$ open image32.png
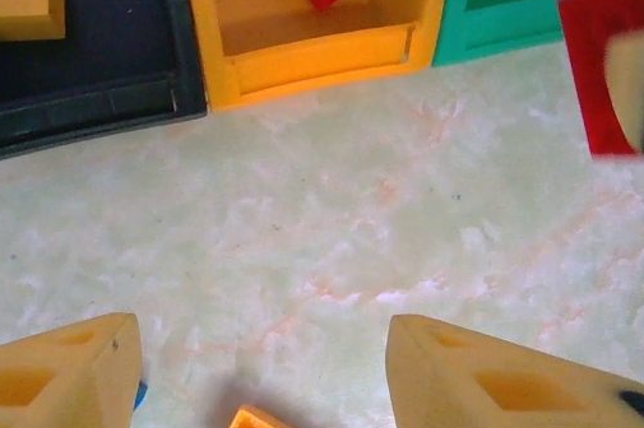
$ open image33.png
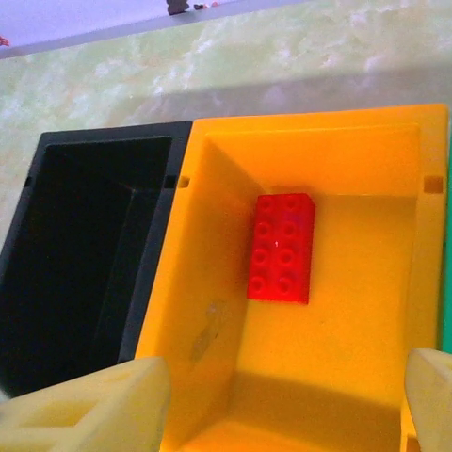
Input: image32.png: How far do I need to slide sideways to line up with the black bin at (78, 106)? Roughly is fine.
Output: Should be 3 inches left.
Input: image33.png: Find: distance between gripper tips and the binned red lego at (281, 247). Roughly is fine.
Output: The gap is 5 inches.
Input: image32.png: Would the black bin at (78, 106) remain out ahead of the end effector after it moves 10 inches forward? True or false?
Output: false
